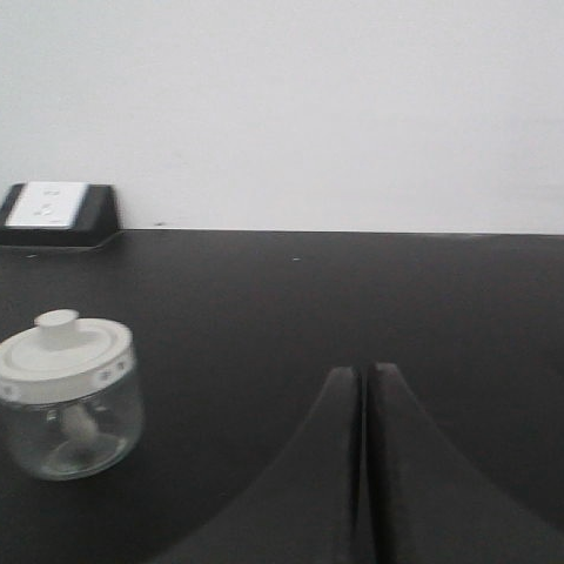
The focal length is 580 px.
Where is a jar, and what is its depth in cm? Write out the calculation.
Location: (66, 387)
Endpoints: (50, 311), (88, 475)
Apparent size = √((88 - 50)² + (475 - 311)²) = 168 px
Physical size ≈ 10.6 cm
Distance = focal length · physical size / apparent size = 580 · 10.6 / 168 = 36.6 cm
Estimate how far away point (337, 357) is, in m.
0.526
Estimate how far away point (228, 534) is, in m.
0.066
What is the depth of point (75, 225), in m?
0.805
